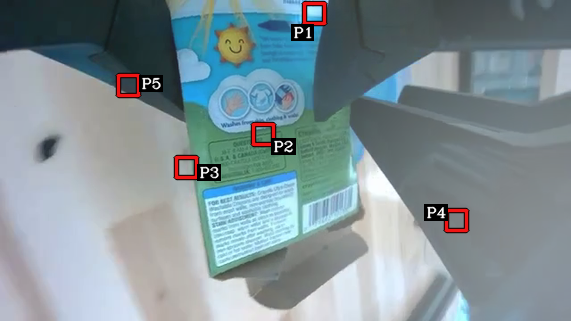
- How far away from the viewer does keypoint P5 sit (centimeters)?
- about 7.4 centimeters
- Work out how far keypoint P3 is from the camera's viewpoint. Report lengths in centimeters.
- about 19.7 centimeters
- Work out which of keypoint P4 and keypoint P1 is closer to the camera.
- keypoint P4
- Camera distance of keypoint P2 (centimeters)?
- about 9.3 centimeters
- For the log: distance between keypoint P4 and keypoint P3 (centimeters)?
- about 17.0 centimeters
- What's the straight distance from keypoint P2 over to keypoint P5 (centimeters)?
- about 4.0 centimeters
